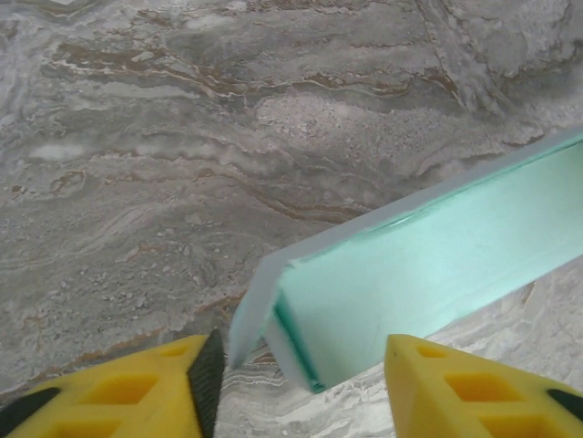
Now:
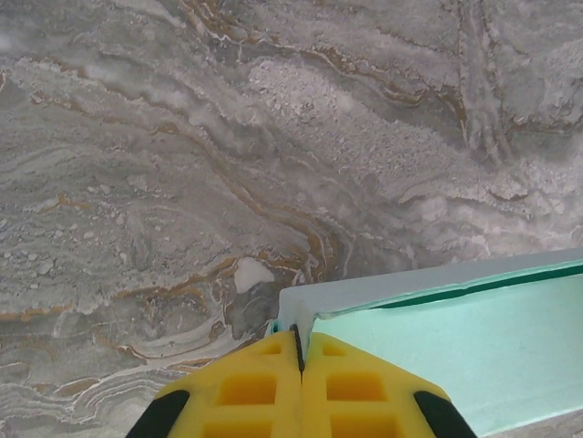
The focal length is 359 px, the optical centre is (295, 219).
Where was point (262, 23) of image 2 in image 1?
[256, 74]
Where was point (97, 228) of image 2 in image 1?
[171, 262]
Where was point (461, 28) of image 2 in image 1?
[426, 20]
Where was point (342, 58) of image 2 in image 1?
[329, 78]
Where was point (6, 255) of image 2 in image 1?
[111, 298]
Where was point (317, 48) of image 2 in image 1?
[306, 77]
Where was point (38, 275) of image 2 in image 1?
[136, 308]
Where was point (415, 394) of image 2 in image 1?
on the gripper
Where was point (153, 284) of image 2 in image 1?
[224, 295]
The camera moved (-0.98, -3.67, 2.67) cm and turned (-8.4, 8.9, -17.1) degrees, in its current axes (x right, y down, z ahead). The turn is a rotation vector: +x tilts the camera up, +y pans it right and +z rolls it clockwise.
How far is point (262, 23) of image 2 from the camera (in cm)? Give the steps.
Match in image 1: (256, 74)
Lens distortion: small
With the camera's turn undone = (256, 74) rotated by (8.4, -8.9, 17.1) degrees = (251, -9)
Parallax in y = -9 - 23 = -32 px
Pixels from centre = -9 - 219 = -228 px
Depth = (focal length * move down - pixels from centre * move ahead) / parallax = (359 * (-3.67) - (-228) * 2.67) / (-32) = (-1317.53 - (-608.76)) / (-32) = -708.77 / (-32) = 22.1 cm
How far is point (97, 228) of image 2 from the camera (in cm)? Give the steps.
Match in image 1: (171, 262)
Lens distortion: small
With the camera's turn undone = (171, 262) rotated by (8.4, -8.9, 17.1) degrees = (105, 161)
Parallax in y = 161 - 228 = -67 px
Pixels from centre = 161 - 219 = -58 px
Depth = (focal length * move down - pixels from centre * move ahead) / parallax = (359 * (-3.67) - (-58) * 2.67) / (-67) = (-1317.53 - (-154.86)) / (-67) = -1162.67 / (-67) = 17.4 cm
